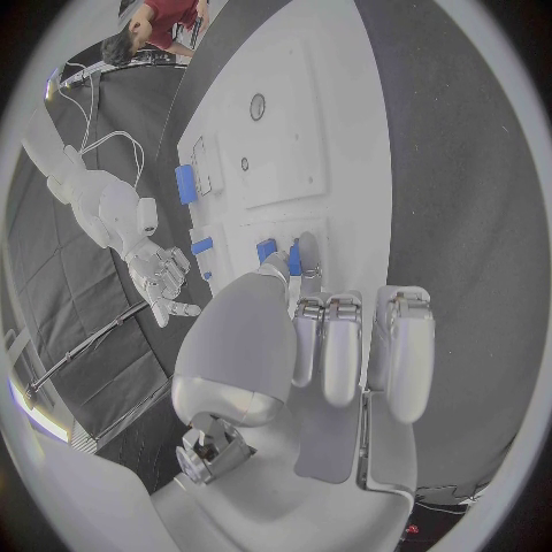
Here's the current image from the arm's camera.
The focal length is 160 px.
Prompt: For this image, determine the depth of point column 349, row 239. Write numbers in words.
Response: One hundred twenty millimetres

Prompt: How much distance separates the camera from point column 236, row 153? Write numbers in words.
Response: One hundred sixty millimetres

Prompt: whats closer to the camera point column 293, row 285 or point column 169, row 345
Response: Point column 293, row 285

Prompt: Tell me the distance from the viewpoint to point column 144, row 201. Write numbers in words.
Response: Two hundred millimetres

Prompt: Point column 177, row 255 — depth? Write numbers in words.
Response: Two hundred seventy-six millimetres

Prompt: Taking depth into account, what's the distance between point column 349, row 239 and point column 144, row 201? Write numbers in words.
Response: Three hundred twelve millimetres

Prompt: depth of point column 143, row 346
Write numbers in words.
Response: Eight hundred one millimetres

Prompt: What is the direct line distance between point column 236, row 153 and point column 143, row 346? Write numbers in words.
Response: One thousand two hundred nine millimetres

